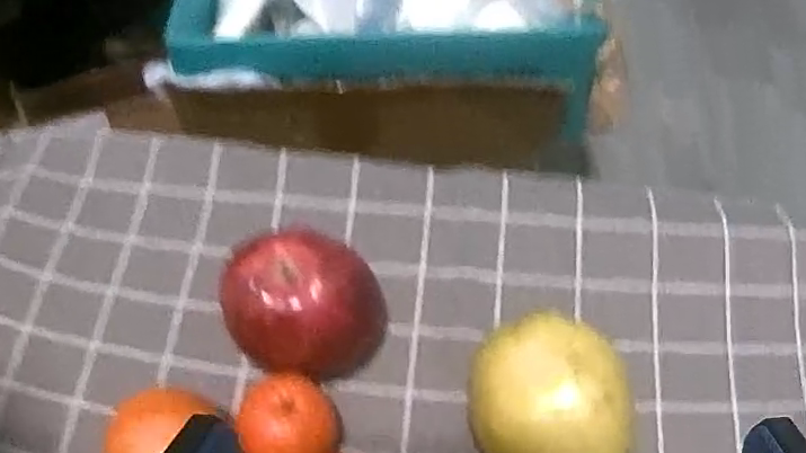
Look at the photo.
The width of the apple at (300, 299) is seventy-one millimetres.
